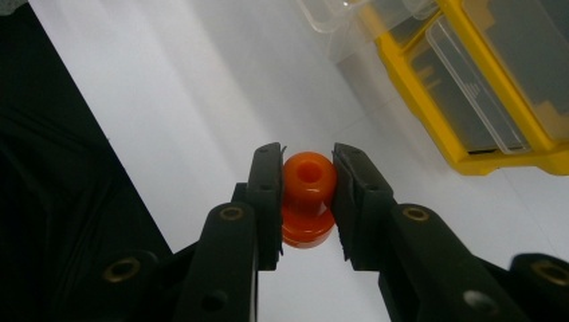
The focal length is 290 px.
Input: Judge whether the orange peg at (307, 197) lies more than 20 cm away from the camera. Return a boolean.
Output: false
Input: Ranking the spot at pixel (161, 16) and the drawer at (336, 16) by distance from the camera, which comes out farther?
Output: spot at pixel (161, 16)
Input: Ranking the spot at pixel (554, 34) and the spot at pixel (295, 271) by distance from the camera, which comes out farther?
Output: spot at pixel (295, 271)
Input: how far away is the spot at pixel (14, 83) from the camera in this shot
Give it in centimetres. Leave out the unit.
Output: 39.3
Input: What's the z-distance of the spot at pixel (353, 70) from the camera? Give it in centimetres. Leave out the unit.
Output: 31.7
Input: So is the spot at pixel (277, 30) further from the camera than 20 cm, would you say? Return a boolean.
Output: true
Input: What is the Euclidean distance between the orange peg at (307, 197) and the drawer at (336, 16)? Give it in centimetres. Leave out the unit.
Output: 8.3
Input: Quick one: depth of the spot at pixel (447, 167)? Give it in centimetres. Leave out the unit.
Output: 30.9
